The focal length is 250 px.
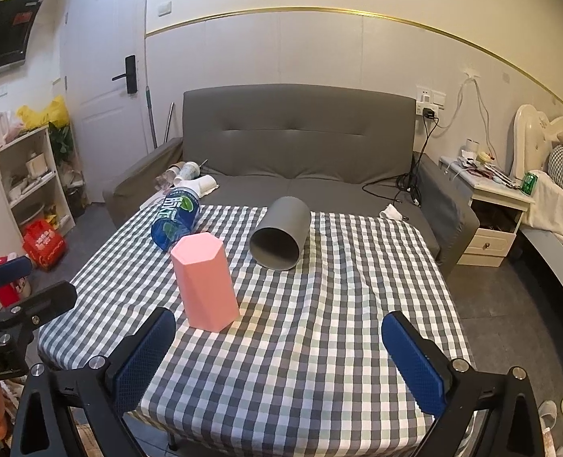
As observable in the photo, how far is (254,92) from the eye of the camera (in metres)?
1.05

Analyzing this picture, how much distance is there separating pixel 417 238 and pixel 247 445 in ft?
1.35

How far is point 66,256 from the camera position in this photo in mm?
1123

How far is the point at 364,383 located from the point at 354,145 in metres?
1.06

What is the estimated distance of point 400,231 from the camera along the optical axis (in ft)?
1.38

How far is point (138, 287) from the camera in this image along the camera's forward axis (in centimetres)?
30.2

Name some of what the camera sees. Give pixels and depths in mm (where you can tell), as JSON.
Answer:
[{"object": "grey round cup", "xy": [281, 233]}, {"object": "nightstand", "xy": [493, 210]}, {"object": "checkered cloth", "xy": [340, 311], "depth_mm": 281}, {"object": "pink hexagonal cup", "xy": [204, 285], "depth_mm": 223}, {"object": "blue drink bottle", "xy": [175, 220], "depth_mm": 338}]

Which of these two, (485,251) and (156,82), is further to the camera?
(156,82)

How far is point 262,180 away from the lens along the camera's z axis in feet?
3.75

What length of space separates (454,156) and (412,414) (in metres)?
1.41

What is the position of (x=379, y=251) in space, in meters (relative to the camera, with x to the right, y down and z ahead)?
(0.157, 0.036, 0.377)

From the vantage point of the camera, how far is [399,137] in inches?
40.08

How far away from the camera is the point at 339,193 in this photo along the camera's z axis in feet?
3.35

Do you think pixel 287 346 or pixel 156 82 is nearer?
pixel 287 346

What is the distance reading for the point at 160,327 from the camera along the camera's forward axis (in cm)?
8.4

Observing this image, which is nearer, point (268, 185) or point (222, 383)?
point (222, 383)

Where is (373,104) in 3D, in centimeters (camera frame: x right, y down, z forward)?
(42.3, -57.4, 98.6)

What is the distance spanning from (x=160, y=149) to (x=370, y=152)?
1034 mm
